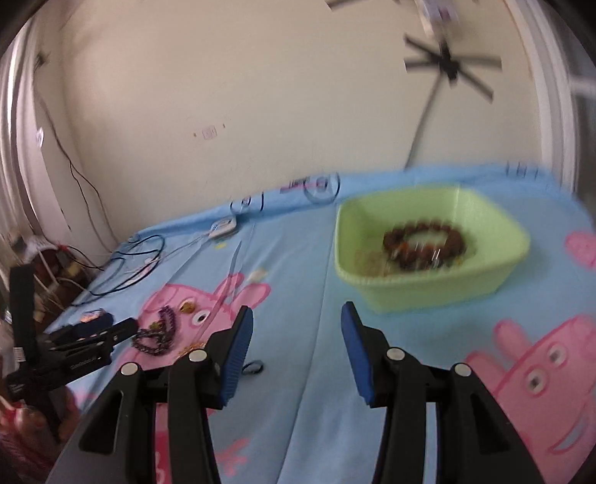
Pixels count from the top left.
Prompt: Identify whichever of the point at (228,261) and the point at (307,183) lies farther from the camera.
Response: the point at (307,183)

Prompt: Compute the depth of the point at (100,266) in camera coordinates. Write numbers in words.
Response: sixty-one centimetres

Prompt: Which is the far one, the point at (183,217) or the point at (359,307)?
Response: the point at (183,217)

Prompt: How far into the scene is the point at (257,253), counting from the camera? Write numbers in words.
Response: thirty-five centimetres

